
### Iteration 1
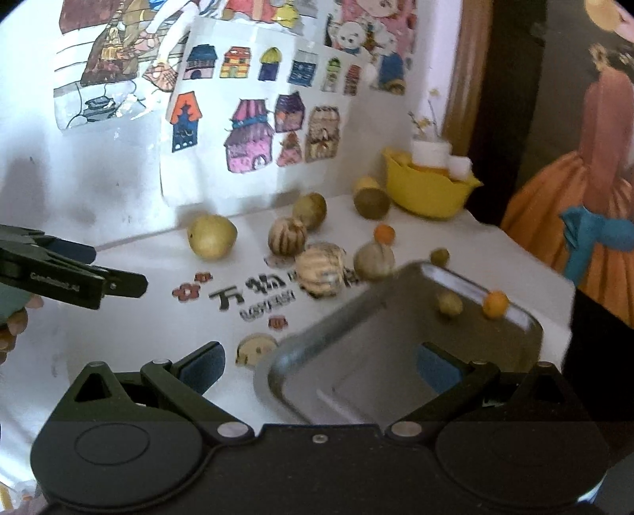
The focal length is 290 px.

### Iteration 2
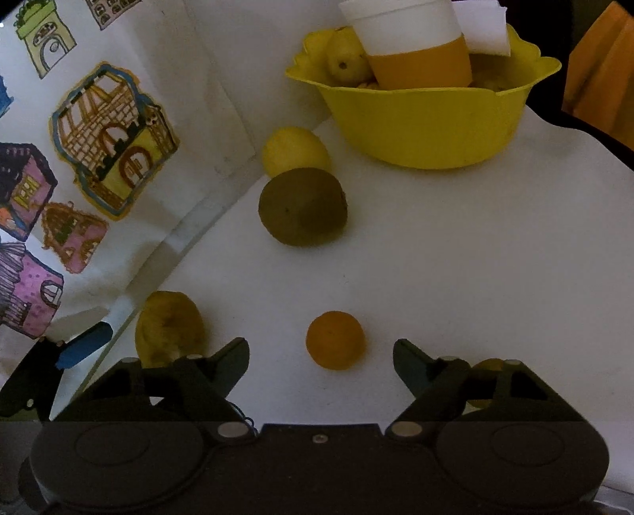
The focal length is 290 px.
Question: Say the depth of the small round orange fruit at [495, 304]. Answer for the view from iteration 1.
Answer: The small round orange fruit at [495, 304] sits about 30.4 cm away.


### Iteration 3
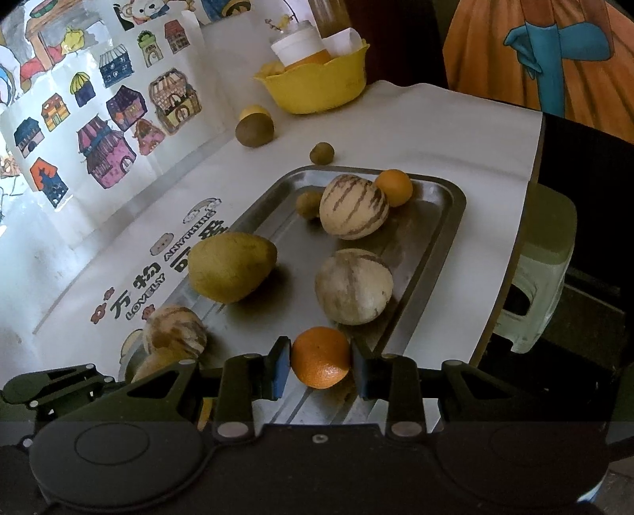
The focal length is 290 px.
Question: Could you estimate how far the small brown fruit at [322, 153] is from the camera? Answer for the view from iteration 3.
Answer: It's roughly 32.3 cm from the lens.

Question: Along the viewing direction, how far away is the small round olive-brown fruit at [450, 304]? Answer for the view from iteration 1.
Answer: It's about 30.6 cm away.

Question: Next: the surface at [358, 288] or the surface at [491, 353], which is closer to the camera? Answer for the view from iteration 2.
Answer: Should be the surface at [491, 353].

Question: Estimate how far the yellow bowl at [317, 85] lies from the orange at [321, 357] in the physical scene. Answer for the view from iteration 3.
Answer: About 41.5 cm, straight-line.

